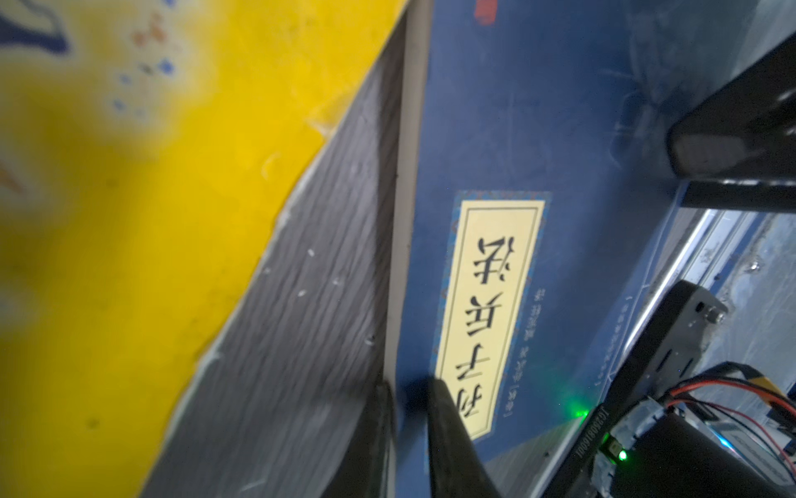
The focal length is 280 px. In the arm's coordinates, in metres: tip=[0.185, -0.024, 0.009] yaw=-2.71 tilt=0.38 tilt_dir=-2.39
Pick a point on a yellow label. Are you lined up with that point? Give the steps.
Yellow label: at (498, 225)
Spot straight below the gripper: (405, 399)
Error right in the picture ~ 0.026 m
Error up in the picture ~ 0.056 m
Picture right, in the arm's axes = (cos(yaw), sin(yaw)) = (cos(-2.71), sin(-2.71)) = (-0.908, -0.418)
Picture up, in the arm's axes = (-sin(yaw), cos(yaw)) = (0.418, -0.908)
Move = error right * picture right + error up * picture up = 0.026 * (-0.908, -0.418) + 0.056 * (0.418, -0.908) = (0.000, -0.062) m
Target = tip + move = (0.185, -0.024) + (0.000, -0.062) = (0.185, -0.086) m
Length of the move = sqrt(0.000**2 + (-0.062)**2) = 0.062 m
Lined up (within 0.02 m)? 0.062 >= 0.02, so no
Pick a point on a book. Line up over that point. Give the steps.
Book: at (537, 194)
Spot straight below the gripper: (405, 399)
Error right in the picture ~ 0.039 m
Error up in the picture ~ 0.063 m
Picture right, in the arm's axes = (cos(yaw), sin(yaw)) = (cos(-2.71), sin(-2.71)) = (-0.908, -0.418)
Picture up, in the arm's axes = (-sin(yaw), cos(yaw)) = (0.418, -0.908)
Move = error right * picture right + error up * picture up = 0.039 * (-0.908, -0.418) + 0.063 * (0.418, -0.908) = (-0.009, -0.074) m
Target = tip + move = (0.185, -0.024) + (-0.009, -0.074) = (0.176, -0.098) m
Length of the move = sqrt((-0.009)**2 + (-0.074)**2) = 0.075 m
Already lined up (within 0.02 m)? 0.075 >= 0.02, so no
